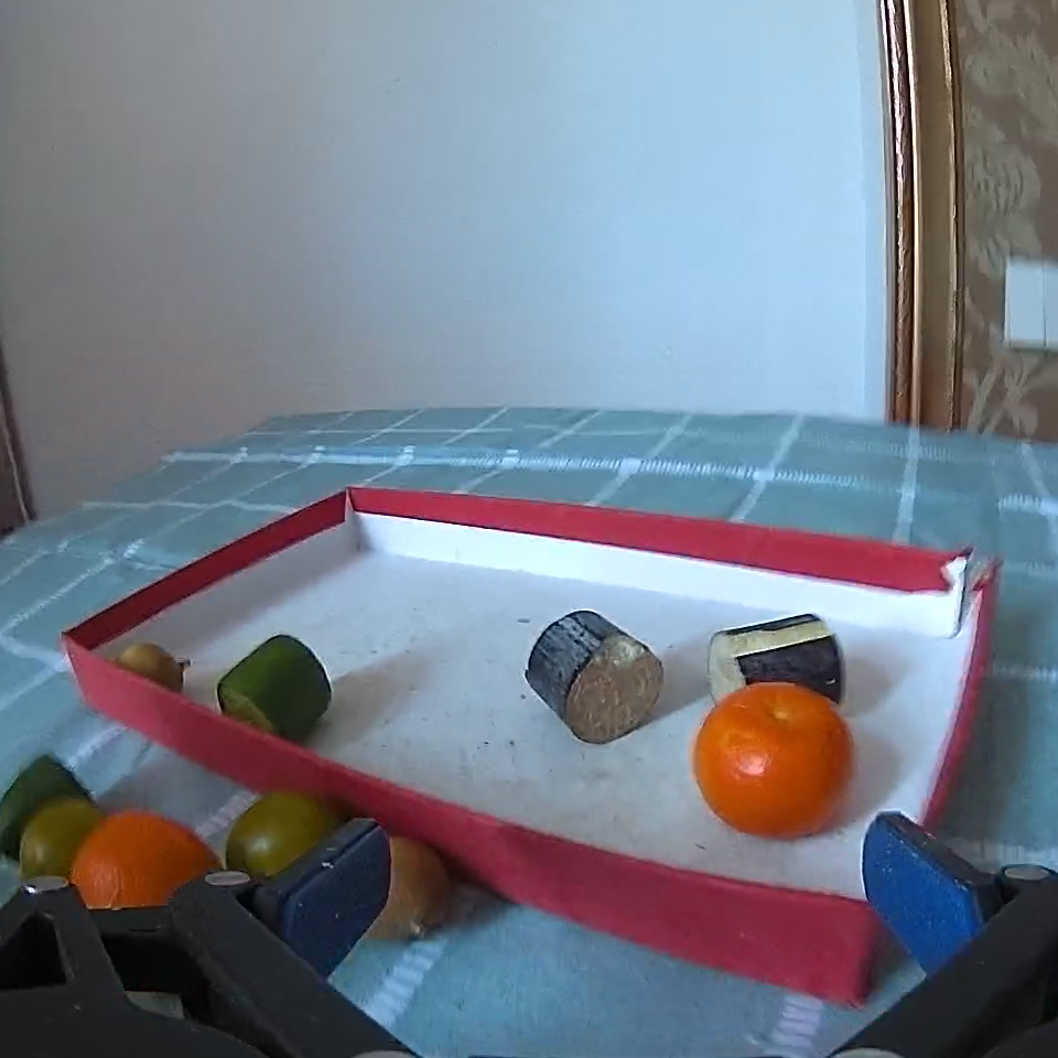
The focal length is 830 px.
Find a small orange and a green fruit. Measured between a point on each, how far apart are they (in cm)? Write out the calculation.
Small orange: pixel (774, 756), depth ≈ 20.6 cm
Green fruit: pixel (44, 781), depth ≈ 21.0 cm
Gap across the image ≈ 22.2 cm
Depth gap = 21.0 − 20.6 = 0.4 cm
Straight-line distance = √(gap across the image² + depth gap²) = √(22.2² + 0.4²) = 22.2 cm
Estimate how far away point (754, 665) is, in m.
0.246
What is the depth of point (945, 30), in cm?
63.0
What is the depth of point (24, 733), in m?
0.280
